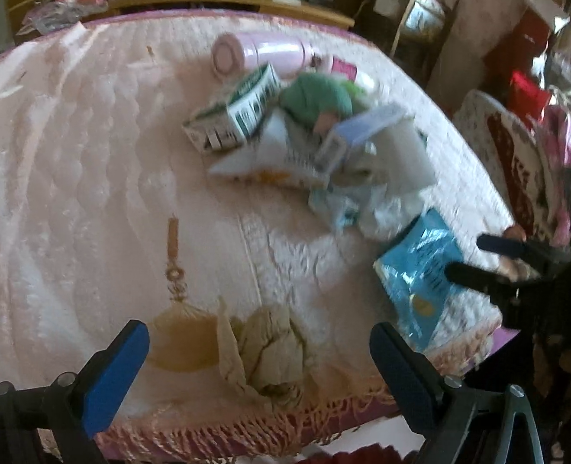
Input: So which is further, pixel (x=178, y=417) or pixel (x=212, y=352)?
Output: pixel (x=212, y=352)
Input: So which is further, pixel (x=353, y=369) or pixel (x=146, y=79)?
Output: pixel (x=146, y=79)
Input: So which is further, pixel (x=462, y=178) or pixel (x=124, y=157)?
Output: pixel (x=462, y=178)
Input: Quick one: depth of pixel (x=161, y=440)?
Output: approx. 10.1 cm
Input: Any idea how far pixel (x=212, y=352) is from pixel (x=462, y=178)?
Output: approx. 40.5 cm
